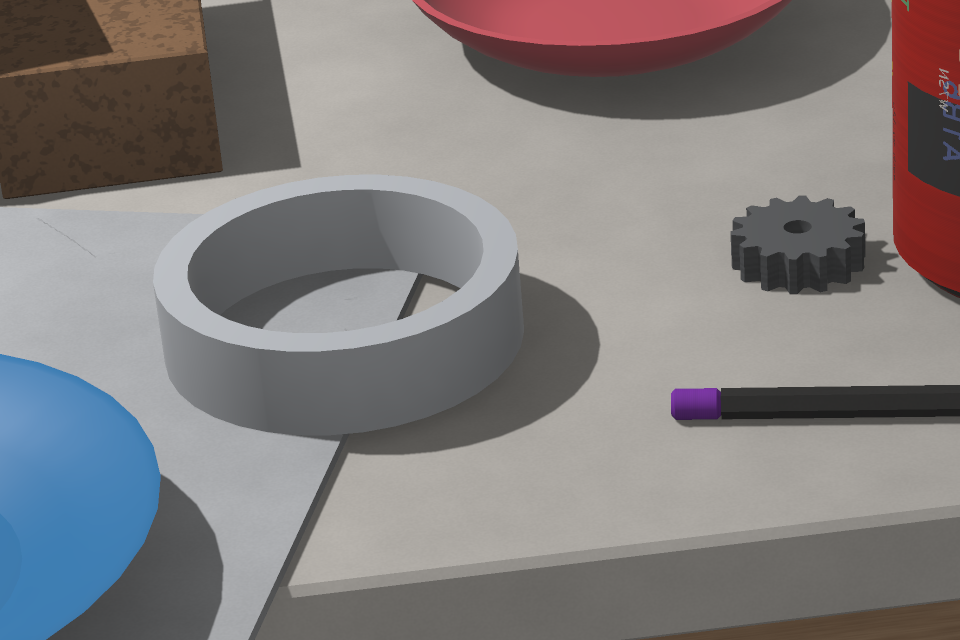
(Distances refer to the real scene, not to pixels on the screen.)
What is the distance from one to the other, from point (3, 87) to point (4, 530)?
7.43 inches

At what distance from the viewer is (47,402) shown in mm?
713

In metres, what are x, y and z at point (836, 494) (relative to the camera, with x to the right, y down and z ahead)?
(0.084, 0.041, 0.691)

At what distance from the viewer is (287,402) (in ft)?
2.368

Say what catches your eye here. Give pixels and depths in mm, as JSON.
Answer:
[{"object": "gear", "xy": [798, 244], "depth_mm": 775}]

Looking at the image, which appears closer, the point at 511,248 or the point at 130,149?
the point at 511,248

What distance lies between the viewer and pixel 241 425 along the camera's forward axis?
2.399ft

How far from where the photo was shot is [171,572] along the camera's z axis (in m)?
0.678

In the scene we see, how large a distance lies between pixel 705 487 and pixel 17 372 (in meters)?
0.171

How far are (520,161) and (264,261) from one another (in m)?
0.099

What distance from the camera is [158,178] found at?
85.9cm

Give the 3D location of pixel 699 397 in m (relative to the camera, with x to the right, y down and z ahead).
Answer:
(0.054, 0.019, 0.719)

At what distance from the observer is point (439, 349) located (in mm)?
722

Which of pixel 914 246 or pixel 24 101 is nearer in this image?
pixel 914 246

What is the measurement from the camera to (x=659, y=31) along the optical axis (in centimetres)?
91.4

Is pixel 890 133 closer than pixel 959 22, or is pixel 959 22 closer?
pixel 959 22

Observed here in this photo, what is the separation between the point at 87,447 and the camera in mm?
697

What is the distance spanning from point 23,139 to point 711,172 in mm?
197
